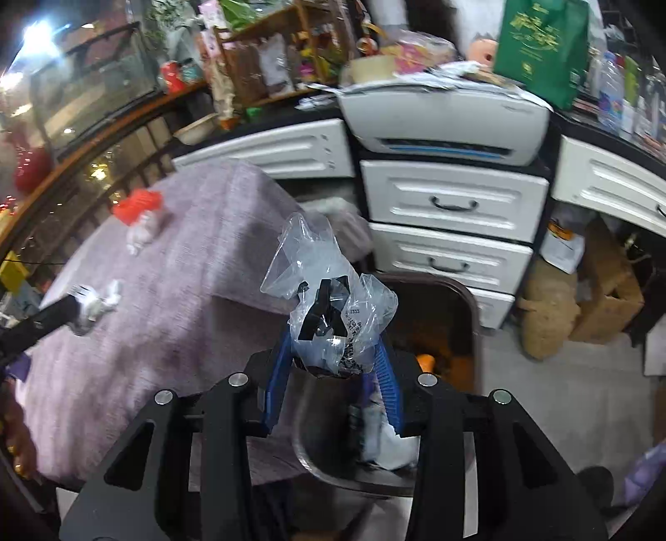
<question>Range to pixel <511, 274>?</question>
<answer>approximately 55.9 cm</answer>
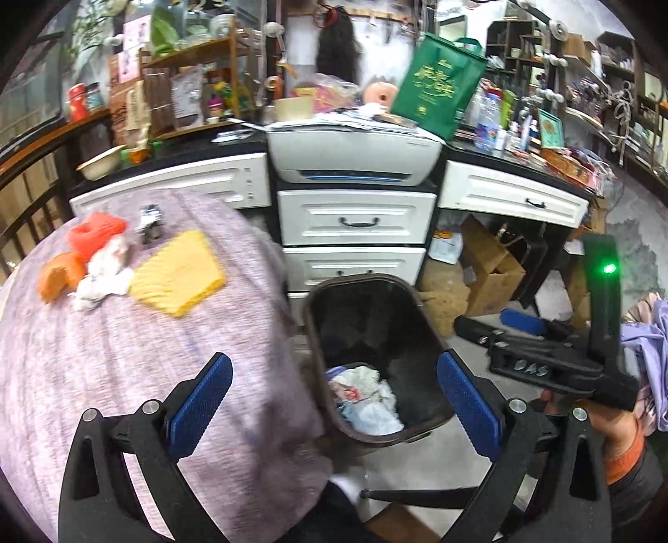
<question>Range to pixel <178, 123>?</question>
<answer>approximately 62.7 cm</answer>
